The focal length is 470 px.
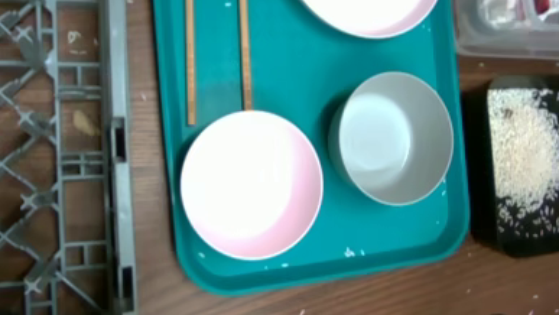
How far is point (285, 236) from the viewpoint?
0.394 m

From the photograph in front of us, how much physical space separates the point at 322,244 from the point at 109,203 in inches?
7.89

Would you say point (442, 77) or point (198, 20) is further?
point (442, 77)

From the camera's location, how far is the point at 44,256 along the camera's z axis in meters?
0.357

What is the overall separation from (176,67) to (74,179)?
0.129 meters

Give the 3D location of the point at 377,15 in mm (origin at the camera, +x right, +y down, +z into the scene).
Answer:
(97, -141, 475)

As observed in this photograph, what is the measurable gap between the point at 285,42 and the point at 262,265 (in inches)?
8.19

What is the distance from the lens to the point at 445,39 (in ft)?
1.639

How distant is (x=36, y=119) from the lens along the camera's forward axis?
345 mm

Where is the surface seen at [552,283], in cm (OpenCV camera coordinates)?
(31.3, 14.6, 55.2)

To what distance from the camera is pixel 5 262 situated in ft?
1.137

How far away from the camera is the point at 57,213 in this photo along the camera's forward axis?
0.363 metres

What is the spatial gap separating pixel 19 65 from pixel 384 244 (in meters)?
0.365

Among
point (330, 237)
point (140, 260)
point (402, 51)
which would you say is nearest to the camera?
point (140, 260)

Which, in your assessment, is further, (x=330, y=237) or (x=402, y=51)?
(x=402, y=51)

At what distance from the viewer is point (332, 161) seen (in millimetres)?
449

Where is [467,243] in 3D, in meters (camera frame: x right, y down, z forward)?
(0.200, 0.092, 0.512)

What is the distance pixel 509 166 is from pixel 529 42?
13.5cm

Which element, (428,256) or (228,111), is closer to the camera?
(228,111)

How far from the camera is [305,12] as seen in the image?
45.4 cm

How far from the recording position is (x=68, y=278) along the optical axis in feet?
1.172

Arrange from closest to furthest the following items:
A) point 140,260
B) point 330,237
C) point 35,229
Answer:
point 35,229
point 140,260
point 330,237

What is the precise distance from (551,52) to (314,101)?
277mm
